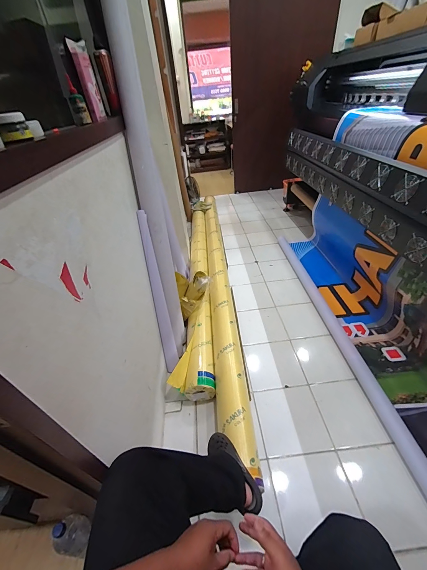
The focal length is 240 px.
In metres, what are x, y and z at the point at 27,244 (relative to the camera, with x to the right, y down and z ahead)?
(-0.338, -0.073, 0.435)

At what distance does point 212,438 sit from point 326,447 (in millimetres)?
506

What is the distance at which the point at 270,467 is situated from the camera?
1.01 m

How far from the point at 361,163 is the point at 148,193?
1.23 m

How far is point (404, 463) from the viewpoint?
948 mm

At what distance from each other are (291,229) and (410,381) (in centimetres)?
175.6

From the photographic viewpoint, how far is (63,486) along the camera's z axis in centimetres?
75.1

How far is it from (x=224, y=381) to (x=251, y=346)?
37.1 centimetres

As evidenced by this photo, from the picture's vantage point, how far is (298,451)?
104.3 cm

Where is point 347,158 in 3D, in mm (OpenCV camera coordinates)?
(852, -803, 1531)

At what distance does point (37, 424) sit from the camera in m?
0.43

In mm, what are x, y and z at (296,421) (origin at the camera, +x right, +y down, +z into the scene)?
(391, 647, 1137)

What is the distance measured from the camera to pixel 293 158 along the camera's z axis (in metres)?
2.34

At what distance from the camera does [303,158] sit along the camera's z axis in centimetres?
210.9

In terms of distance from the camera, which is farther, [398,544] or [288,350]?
[288,350]

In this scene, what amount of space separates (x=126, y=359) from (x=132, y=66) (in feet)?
3.93

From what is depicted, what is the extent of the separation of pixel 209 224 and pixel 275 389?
1787mm

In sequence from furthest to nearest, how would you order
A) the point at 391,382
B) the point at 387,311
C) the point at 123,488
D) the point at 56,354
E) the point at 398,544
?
the point at 387,311
the point at 391,382
the point at 398,544
the point at 123,488
the point at 56,354

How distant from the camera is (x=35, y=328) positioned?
0.43m

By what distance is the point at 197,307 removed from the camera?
1519 mm

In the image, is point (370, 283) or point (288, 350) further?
point (370, 283)

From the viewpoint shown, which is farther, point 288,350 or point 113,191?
point 288,350

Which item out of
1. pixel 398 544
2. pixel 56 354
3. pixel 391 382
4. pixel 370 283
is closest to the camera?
pixel 56 354
